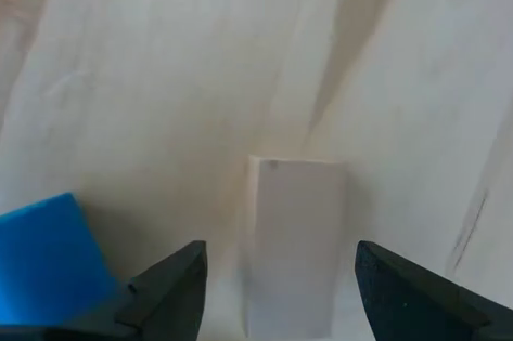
If you reflected this image in a mirror held along its side edge, would the reflection show the plain tan block at (294, 248) to the left or right of the blue block at (30, 260)?
Answer: left
If a caption for this image read 'the blue block at (30, 260) is on the right, the plain tan block at (294, 248) is on the left', would the caption contain an error?
Answer: yes
